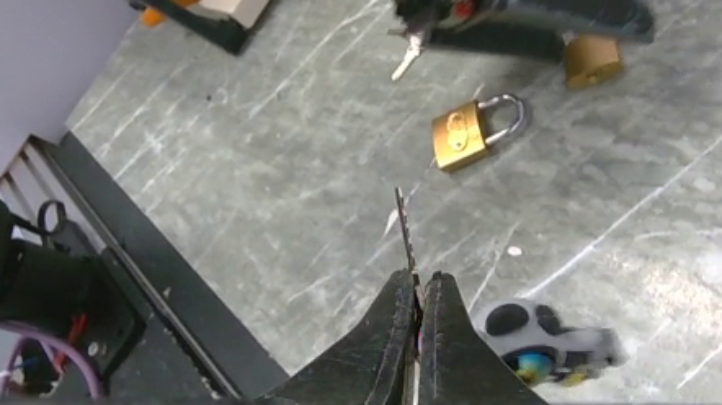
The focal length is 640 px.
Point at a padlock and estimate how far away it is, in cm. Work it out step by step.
Pixel: (458, 134)
Endpoints: (435, 150), (524, 105)
Apparent size = sqrt((524 - 435)^2 + (150 - 105)^2) = 100 px
Physical size ≈ 5.8 cm
Distance from the camera = focal length * physical size / apparent size = 640 * 5.8 / 100 = 37.1 cm
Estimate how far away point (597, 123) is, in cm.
34.2
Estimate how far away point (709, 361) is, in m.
0.266
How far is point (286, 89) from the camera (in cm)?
50.6
